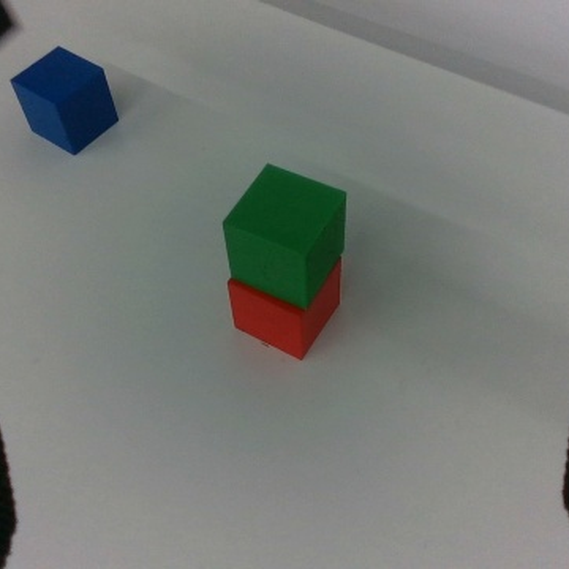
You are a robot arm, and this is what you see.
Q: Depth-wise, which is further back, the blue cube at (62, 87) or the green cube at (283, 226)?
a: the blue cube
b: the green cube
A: a
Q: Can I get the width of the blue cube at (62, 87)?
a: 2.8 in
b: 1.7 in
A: a
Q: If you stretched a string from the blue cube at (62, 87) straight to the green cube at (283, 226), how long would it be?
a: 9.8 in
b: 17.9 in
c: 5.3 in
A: a
